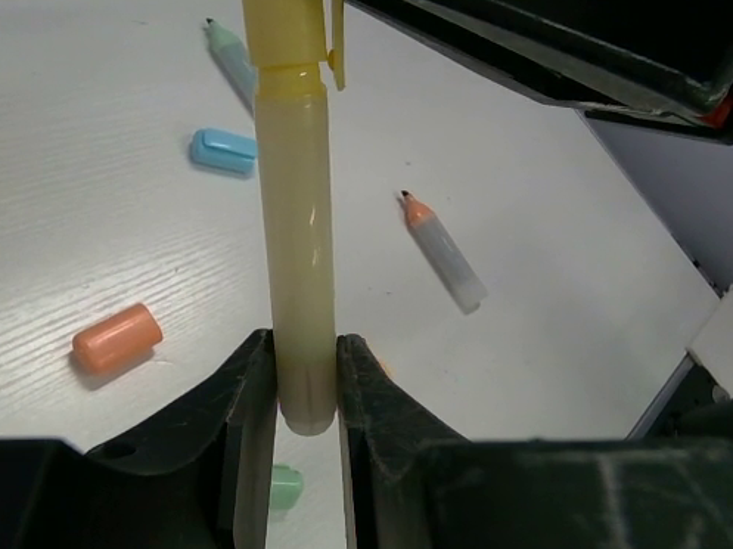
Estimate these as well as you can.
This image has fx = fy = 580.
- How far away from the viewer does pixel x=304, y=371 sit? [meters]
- 0.126m
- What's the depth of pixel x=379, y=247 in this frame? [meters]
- 0.422m
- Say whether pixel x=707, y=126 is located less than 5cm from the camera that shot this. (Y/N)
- N
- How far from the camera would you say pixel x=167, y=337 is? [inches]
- 12.2in
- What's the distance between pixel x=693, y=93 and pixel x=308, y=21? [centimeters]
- 6.3cm
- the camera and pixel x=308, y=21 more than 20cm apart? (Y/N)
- N
